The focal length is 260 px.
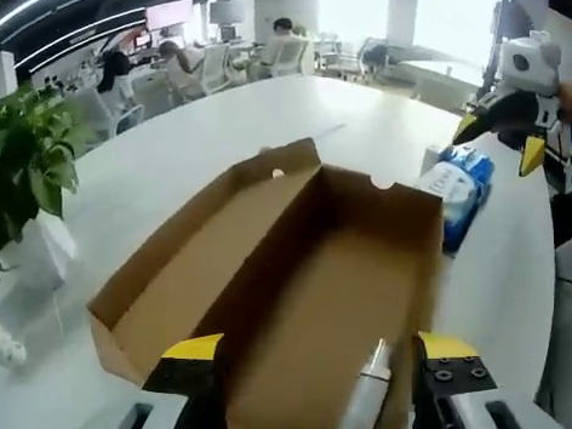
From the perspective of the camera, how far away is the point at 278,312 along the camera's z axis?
253mm

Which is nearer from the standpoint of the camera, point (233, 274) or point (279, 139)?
point (233, 274)

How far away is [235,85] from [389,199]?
9.522 feet

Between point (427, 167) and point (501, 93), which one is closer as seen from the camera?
point (501, 93)

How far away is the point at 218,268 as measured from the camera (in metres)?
0.220

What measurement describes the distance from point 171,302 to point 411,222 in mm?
280

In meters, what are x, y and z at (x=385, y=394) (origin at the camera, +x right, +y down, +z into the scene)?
(0.080, 0.150, 0.163)

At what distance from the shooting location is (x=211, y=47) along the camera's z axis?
7.462 feet

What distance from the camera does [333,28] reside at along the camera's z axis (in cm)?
399.4

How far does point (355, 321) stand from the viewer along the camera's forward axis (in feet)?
0.782

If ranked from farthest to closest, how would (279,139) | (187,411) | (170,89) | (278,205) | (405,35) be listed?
(405,35) → (170,89) → (279,139) → (278,205) → (187,411)

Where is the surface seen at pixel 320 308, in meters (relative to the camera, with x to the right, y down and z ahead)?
(0.035, 0.098, 0.254)

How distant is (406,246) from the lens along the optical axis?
30.3 cm

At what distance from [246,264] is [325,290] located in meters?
0.108

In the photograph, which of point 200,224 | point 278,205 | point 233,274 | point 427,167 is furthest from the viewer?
point 427,167

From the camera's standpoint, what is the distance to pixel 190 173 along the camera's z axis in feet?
1.573

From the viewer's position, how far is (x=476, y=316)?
0.222m

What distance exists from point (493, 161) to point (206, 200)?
2.192 ft

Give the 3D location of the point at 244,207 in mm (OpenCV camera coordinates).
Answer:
(-53, -9, 322)

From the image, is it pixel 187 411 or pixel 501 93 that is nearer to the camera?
pixel 187 411

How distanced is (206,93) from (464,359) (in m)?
2.784

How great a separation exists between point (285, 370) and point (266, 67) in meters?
2.971

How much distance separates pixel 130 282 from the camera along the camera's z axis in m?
0.249
